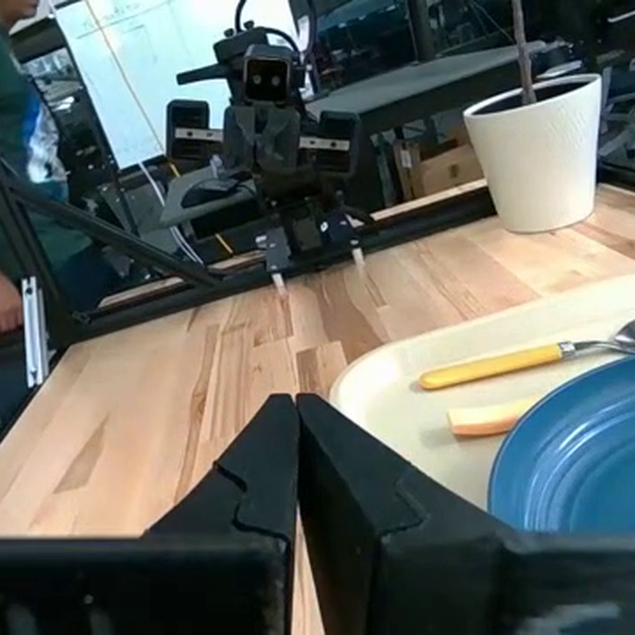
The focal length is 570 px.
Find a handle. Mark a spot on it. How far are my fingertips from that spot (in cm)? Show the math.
Where the fingertips would meet: pixel (301, 414), depth ≈ 10.9 cm
Handle: pixel (491, 367), depth ≈ 40.5 cm
Forward = object depth - fingertip depth = 40.5 - 10.9 = 29.6 cm
Right of the fingertips ≈ 16.4 cm
Down from the fingertips ≈ 1.8 cm
Straight-line distance = √(forward² + right² + down²) = √(29.6² + 16.4² + 1.8²) = 33.9 cm
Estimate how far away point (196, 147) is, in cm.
56.5
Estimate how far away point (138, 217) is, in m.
3.33
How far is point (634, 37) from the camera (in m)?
1.97
